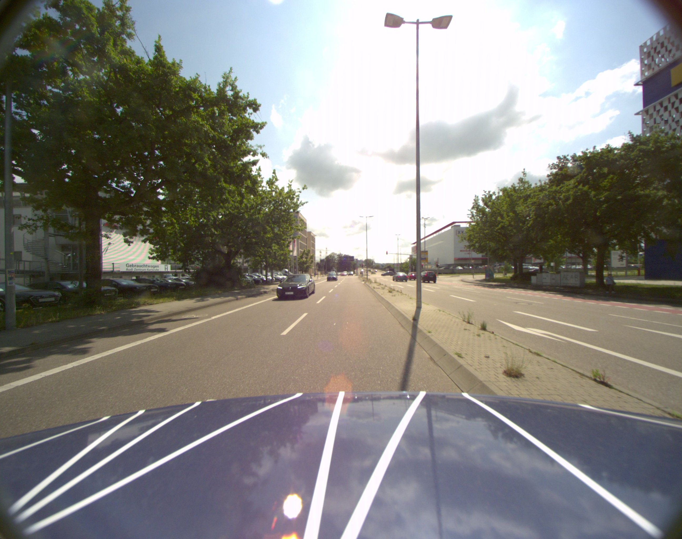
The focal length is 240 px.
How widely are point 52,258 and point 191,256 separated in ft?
69.3

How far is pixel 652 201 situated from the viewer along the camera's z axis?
50.1 feet

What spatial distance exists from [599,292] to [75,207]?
32.5 metres

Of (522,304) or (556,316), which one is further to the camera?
(522,304)

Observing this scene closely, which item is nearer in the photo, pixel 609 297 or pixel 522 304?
pixel 522 304

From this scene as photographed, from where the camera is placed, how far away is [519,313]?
9.70 metres

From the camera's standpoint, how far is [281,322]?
26.6ft

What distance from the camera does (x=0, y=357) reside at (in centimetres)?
493

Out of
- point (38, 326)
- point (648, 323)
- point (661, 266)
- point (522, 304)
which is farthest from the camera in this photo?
point (661, 266)

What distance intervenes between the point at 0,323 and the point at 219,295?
9.36 meters

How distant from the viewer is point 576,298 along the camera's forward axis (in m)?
15.5

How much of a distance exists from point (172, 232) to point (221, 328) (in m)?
9.89

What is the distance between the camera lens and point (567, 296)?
55.7ft

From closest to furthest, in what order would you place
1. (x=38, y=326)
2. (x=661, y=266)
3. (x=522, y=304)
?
(x=38, y=326)
(x=522, y=304)
(x=661, y=266)

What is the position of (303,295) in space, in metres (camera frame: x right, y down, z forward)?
(-2.24, 1.37, 13.91)

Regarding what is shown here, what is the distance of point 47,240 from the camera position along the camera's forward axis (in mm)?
24335

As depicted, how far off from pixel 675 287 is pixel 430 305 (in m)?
24.7

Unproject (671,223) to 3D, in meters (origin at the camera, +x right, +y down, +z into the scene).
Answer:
(23.34, -3.45, 16.96)

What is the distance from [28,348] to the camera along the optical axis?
548 cm

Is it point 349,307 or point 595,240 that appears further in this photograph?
point 595,240

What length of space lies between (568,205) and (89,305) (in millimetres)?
29910

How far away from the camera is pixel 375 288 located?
61.5 ft

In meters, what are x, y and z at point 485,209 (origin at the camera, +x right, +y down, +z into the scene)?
(19.16, -8.42, 32.04)
